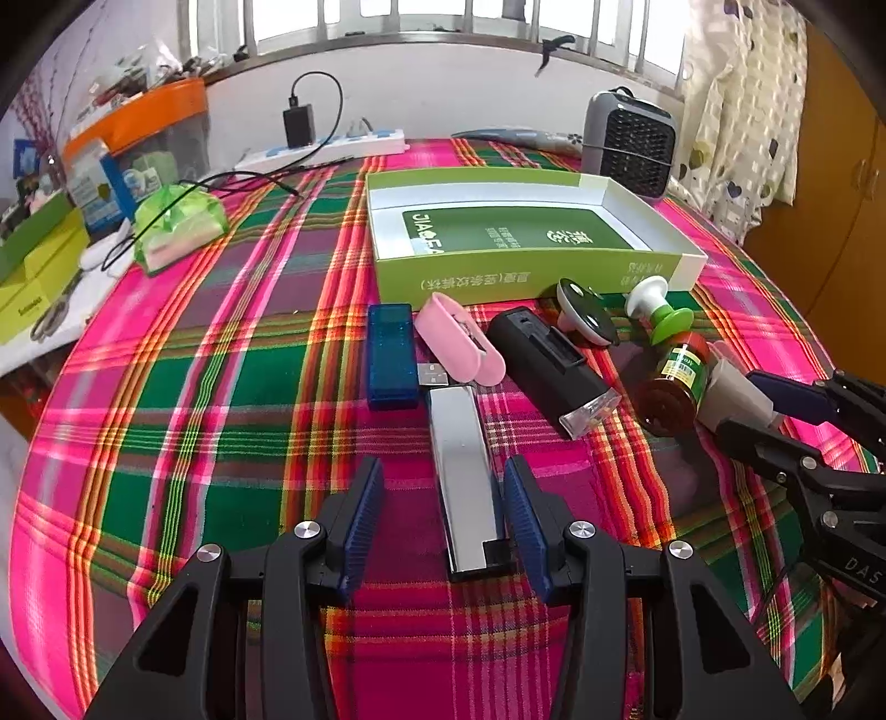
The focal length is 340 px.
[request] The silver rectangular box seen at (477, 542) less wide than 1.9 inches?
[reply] Yep.
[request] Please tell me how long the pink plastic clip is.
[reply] 1.9 inches.
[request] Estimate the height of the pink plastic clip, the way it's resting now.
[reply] 1.0 inches.
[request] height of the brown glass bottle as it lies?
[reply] 1.2 inches.
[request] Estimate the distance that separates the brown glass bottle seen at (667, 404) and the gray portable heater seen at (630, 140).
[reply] 12.6 inches.
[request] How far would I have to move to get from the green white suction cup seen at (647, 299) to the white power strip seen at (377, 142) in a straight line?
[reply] 16.1 inches.
